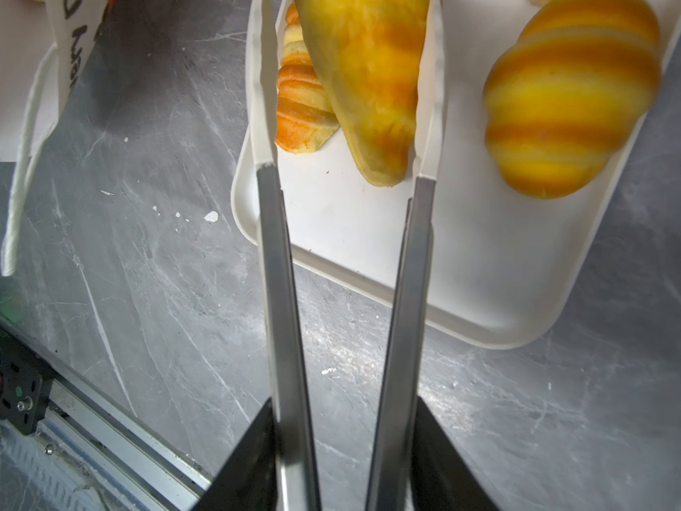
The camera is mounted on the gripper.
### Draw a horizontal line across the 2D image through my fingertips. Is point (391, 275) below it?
no

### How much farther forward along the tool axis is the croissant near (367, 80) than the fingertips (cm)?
9.1 centimetres

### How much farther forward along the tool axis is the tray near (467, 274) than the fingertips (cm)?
8.7 centimetres

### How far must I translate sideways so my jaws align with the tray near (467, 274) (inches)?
right by 3.1 inches

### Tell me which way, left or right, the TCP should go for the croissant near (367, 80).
right

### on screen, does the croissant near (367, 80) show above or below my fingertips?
above

